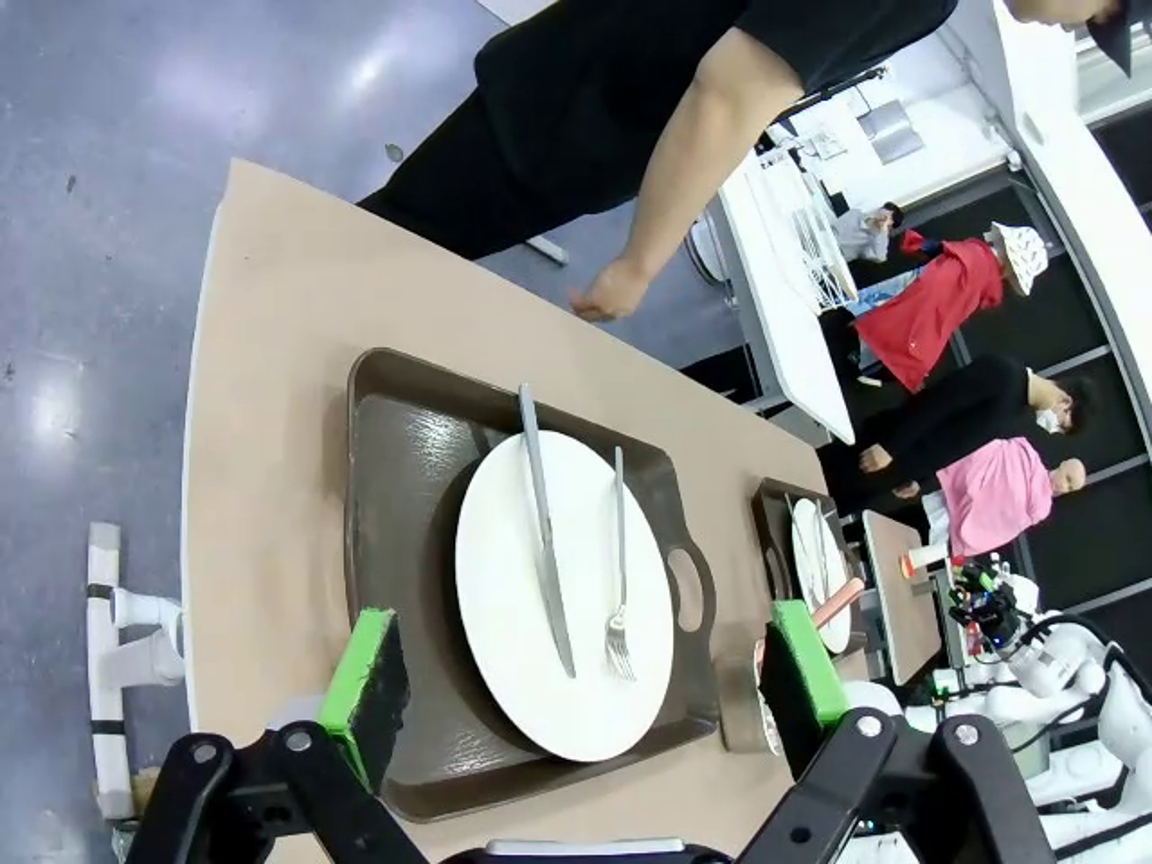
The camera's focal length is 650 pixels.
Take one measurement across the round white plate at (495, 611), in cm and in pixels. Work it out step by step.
True size ≈ 24.6 cm
Edge pixels: (540, 436), (589, 760)
Apparent size = sqrt((589 - 540)^2 + (760 - 436)^2) = 328 px
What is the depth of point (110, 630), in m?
0.894
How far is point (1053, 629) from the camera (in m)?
1.011
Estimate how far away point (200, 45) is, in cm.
137.5
